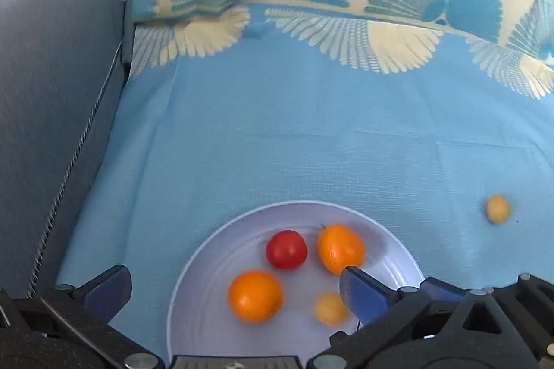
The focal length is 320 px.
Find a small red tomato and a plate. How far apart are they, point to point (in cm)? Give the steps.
Small red tomato: pixel (286, 250), depth ≈ 23.1 cm
Plate: pixel (202, 324), depth ≈ 21.7 cm
Gap in the image plane ≈ 8.0 cm
Depth gap = 23.1 − 21.7 = 1.4 cm
Total distance = √(gap in the image plane² + depth gap²) = √(8.0² + 1.4²) = 8.1 cm
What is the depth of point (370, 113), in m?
0.326
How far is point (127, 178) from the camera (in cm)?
28.7
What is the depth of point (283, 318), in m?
0.223
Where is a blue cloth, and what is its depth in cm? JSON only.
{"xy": [262, 121], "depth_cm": 32.5}
